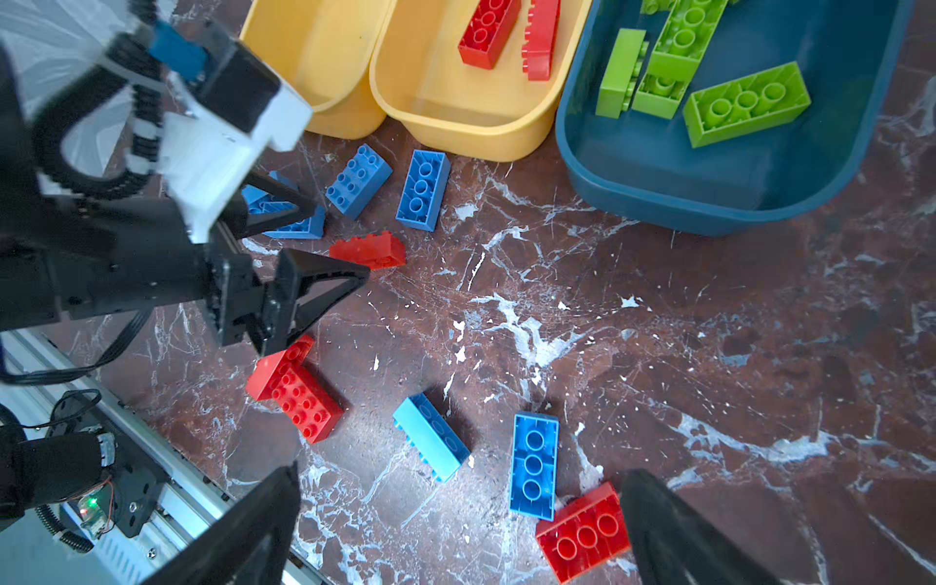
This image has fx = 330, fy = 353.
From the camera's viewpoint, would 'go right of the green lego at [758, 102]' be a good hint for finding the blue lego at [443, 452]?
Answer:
No
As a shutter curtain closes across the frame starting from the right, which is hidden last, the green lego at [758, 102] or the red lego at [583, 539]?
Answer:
The red lego
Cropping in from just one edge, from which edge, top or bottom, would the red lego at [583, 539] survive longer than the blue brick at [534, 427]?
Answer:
Top
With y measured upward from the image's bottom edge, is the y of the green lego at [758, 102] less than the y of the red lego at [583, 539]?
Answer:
No
